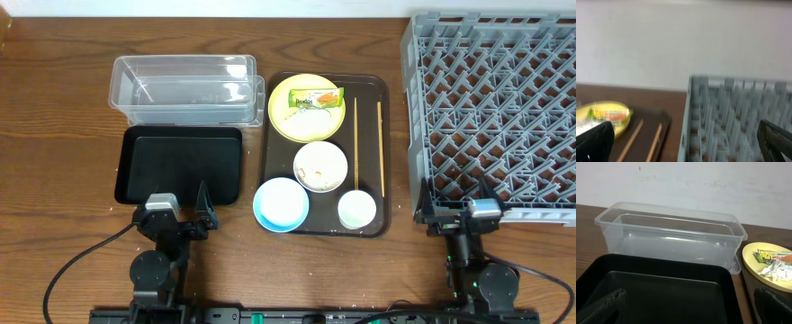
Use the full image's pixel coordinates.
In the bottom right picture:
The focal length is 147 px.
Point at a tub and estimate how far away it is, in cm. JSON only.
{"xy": [671, 233], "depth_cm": 28.8}
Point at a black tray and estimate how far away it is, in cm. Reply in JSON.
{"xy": [662, 292], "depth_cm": 28.5}
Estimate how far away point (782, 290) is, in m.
0.32
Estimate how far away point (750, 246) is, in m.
0.44
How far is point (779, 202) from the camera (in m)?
0.57
